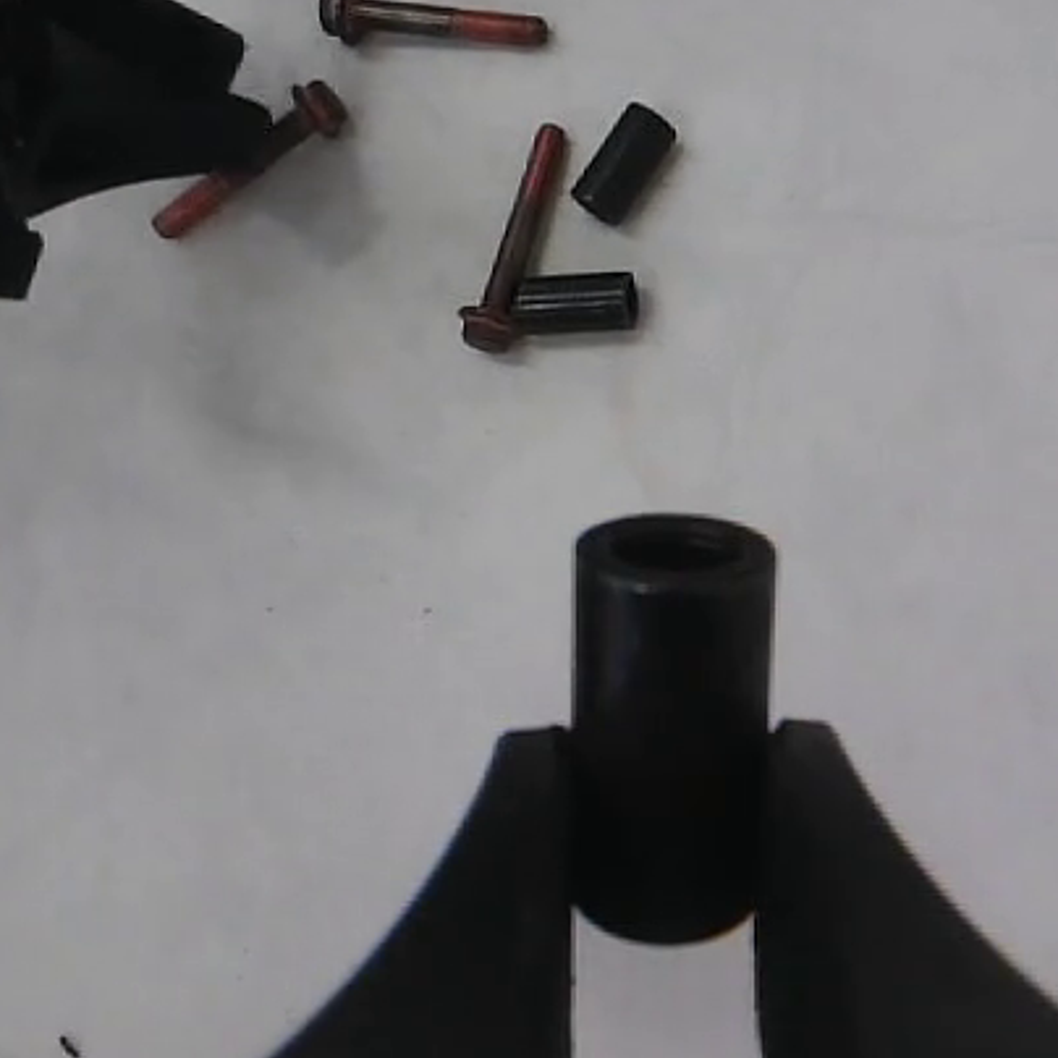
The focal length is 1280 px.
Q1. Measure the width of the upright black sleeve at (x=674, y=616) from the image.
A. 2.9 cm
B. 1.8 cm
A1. B. 1.8 cm

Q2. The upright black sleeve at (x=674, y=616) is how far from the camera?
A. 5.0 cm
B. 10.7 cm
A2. B. 10.7 cm

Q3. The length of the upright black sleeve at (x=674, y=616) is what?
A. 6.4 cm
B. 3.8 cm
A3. B. 3.8 cm

